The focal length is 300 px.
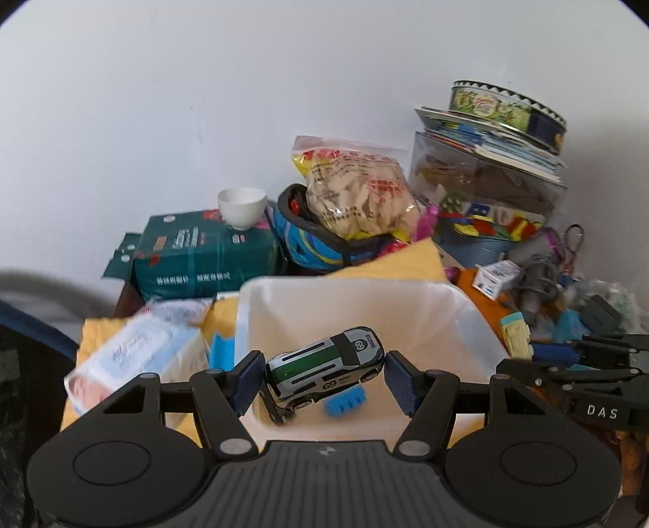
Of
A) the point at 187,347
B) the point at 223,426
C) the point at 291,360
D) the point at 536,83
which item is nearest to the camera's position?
the point at 223,426

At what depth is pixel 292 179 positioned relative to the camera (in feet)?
2.13

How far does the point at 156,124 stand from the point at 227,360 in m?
0.52

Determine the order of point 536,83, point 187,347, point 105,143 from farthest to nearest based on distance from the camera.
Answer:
point 536,83, point 105,143, point 187,347

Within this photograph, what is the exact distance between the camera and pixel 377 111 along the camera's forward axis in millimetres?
602

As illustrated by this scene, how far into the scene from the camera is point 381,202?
541 millimetres

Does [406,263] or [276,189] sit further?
[276,189]

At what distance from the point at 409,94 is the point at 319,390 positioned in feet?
2.34

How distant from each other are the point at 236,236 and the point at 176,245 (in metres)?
0.11

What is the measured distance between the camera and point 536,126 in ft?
1.21

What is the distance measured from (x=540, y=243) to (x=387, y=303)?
1.184 feet

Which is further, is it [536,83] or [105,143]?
[536,83]

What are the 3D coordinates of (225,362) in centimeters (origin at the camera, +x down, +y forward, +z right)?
(6.9, 27.4, -9.4)

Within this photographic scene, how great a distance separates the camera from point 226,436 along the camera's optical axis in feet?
0.20

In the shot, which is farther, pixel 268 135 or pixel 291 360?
pixel 268 135

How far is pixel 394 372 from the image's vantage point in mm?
124

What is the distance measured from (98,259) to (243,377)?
28.58 inches

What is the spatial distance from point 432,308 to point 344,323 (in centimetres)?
11.9

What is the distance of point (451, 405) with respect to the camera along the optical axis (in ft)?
0.25

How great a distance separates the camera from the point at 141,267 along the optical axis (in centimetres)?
45.4

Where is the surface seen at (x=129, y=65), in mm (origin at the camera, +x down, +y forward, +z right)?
(-444, 377, -384)

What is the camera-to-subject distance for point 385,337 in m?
0.41

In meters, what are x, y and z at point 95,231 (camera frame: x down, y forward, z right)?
(-0.140, 0.557, -0.541)
